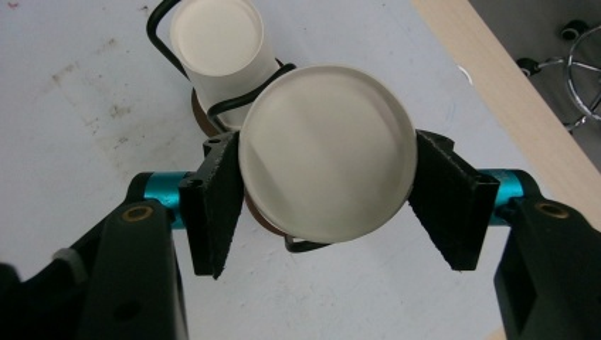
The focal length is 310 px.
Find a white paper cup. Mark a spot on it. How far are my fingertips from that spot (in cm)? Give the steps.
Where the fingertips would meet: pixel (324, 187), depth ≈ 11.2 cm
White paper cup: pixel (221, 48), depth ≈ 17.7 cm
Ahead = object depth - fingertip depth = 17.7 - 11.2 = 6.5 cm
Right of the fingertips ≈ -5.4 cm
Down from the fingertips ≈ -7.6 cm
Straight-line distance = sqrt(ahead^2 + right^2 + down^2) = sqrt(6.5^2 + (-5.4)^2 + (-7.6)^2) = 11.4 cm
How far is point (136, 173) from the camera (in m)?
0.313
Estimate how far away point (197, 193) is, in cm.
7.3
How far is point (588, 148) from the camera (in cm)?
101.9
